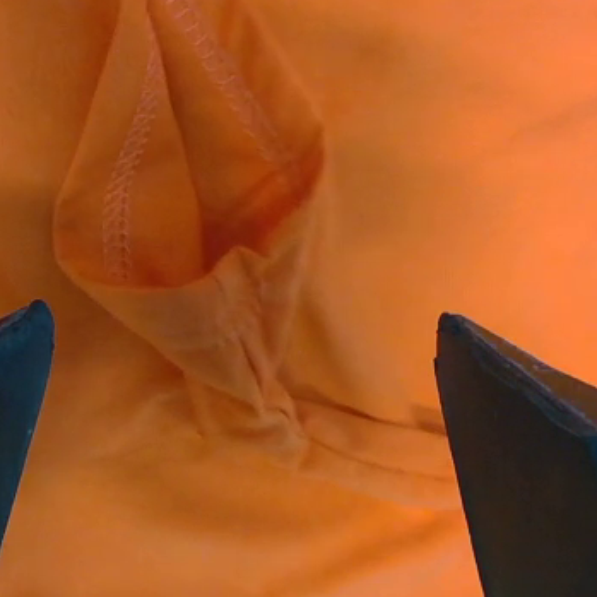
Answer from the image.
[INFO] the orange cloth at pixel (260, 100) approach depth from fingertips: 67 mm
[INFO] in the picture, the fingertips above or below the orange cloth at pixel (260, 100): below
